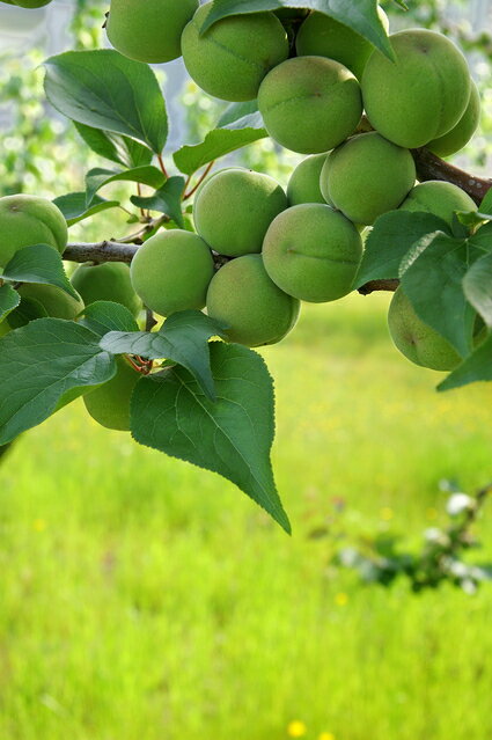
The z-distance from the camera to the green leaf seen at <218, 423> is 0.439 metres.
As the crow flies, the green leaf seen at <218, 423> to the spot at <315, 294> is 0.073 metres.
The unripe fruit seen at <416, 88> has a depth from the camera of 0.451 metres.
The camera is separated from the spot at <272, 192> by 0.508 metres.
